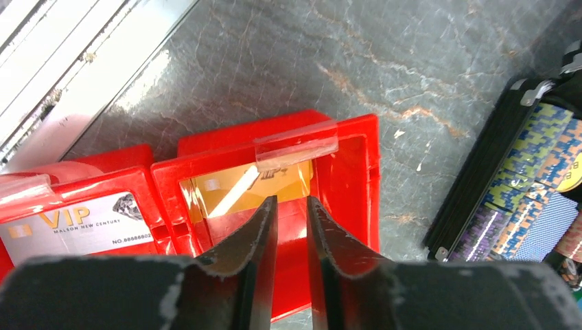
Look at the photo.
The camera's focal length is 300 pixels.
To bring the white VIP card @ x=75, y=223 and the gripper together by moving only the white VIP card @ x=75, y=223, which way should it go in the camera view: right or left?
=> right
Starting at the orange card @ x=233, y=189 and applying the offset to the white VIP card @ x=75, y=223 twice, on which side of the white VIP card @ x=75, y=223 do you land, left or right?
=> left
